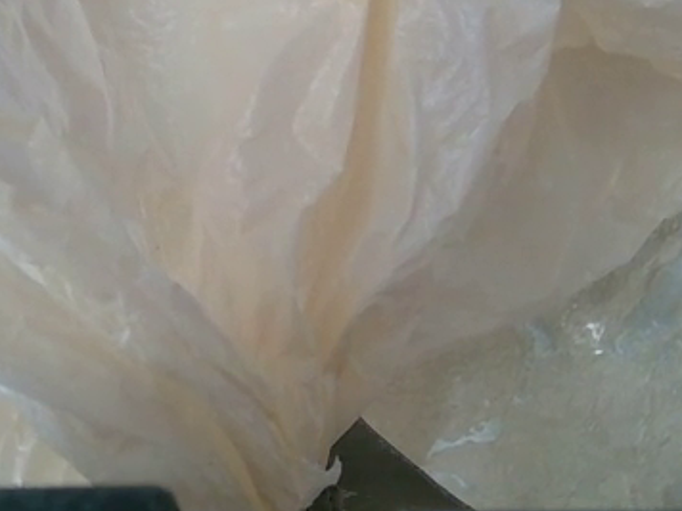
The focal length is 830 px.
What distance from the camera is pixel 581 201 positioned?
208 mm

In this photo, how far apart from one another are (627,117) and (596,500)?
0.369 feet

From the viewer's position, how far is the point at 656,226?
21.5 centimetres

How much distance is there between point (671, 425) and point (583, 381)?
0.026 m

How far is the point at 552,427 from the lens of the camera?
243 millimetres

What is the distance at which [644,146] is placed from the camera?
7.97 inches

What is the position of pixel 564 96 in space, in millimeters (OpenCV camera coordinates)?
(54, -39, 204)

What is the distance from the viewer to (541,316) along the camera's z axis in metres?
0.234

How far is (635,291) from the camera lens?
0.741ft

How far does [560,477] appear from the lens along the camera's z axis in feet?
0.807

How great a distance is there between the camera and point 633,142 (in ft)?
0.666

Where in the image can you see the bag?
(146, 110)

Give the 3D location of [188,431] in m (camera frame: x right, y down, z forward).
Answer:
(-0.018, 0.021, 0.098)
